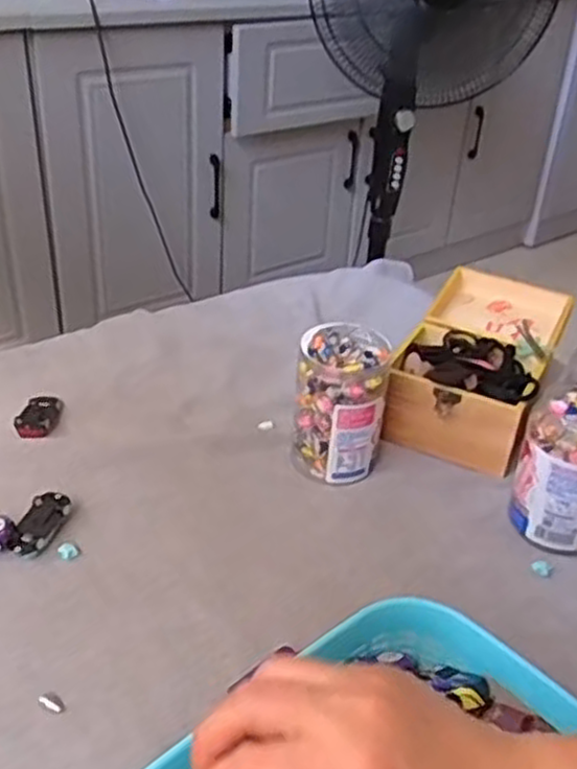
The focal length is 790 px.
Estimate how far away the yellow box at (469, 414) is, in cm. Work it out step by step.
Endpoints: (505, 277), (435, 457)
Physical span ≈ 21.0 cm
Span in pixels = √((505 - 435)² + (457 - 277)²) = 193 px
Depth = focal length × physical span / span in pixels = 790 × 21.0 / 193 = 86.0 cm
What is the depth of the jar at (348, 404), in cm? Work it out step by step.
Endpoints: (348, 323), (329, 484)
Physical span ≈ 15.3 cm
Span in pixels = √((348 - 329)² + (484 - 323)²) = 162 px
Depth = focal length × physical span / span in pixels = 790 × 15.3 / 162 = 74.6 cm
